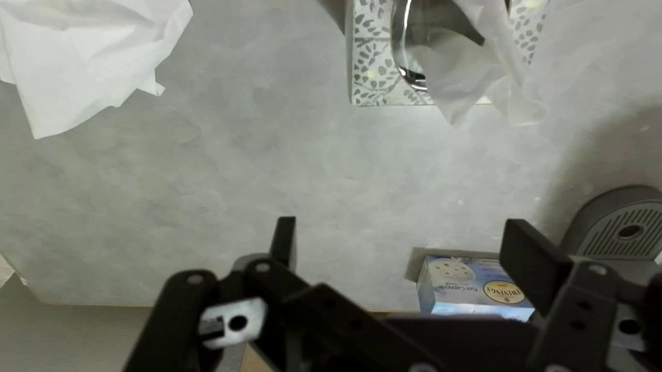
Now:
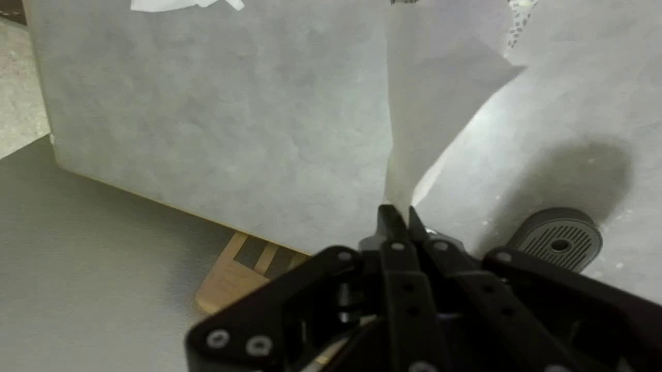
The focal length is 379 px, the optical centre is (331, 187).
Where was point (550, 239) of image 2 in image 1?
[616, 229]
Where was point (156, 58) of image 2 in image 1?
[92, 173]
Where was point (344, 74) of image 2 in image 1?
[312, 125]
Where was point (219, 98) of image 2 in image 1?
[180, 192]
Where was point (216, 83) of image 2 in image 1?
[170, 178]
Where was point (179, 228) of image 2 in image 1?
hidden
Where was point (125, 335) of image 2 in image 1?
out of view
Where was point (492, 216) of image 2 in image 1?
[537, 218]
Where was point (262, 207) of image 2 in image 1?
hidden
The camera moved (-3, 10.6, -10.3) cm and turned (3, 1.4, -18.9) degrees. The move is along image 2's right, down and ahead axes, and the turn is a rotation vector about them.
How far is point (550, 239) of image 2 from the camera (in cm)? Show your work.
Same point in image 1: (616, 229)
Lens distortion: small
Corrected for the turn = (616, 229) rotated by (-3, -1.4, 18.9) degrees = (574, 337)
Disparity in y = 337 − 239 = 98 px
Pixels from centre = 337 − 187 = 150 px
Depth = (focal length × move down − pixels from centre × move ahead) ÷ disparity = (379 × 10.6 − 150 × (-10.3)) ÷ 98 = (4017.4 − (-1545)) ÷ 98 = 5562.4 ÷ 98 = 56.8 cm
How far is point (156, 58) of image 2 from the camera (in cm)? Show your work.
Same point in image 1: (92, 173)
Lens distortion: small
Corrected for the turn = (92, 173) rotated by (-3, -1.4, 18.9) degrees = (95, 114)
Disparity in x = 95 − 156 = -61 px
Pixels from centre = 95 − 331 = -236 px
Depth = (focal length × move right − pixels from centre × move ahead) ÷ disparity = (379 × (-3) − (-236) × (-10.3)) ÷ (-61) = (-1137 − 2430.8) ÷ (-61) = -3567.8 ÷ (-61) = 58.5 cm
